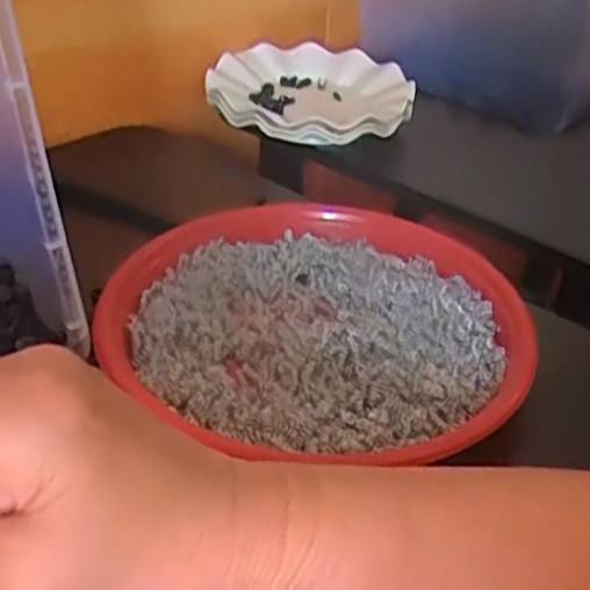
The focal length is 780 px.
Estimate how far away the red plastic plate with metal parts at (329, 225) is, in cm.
44.1
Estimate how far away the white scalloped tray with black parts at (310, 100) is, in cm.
69.9
